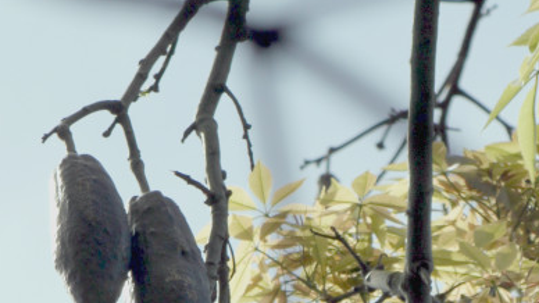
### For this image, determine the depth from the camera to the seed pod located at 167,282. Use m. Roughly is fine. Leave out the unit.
1.35

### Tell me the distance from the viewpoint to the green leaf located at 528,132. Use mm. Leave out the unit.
1669

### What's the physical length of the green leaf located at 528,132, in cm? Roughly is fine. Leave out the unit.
9

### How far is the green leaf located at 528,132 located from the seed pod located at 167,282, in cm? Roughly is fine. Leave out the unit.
45

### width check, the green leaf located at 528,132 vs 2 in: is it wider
No

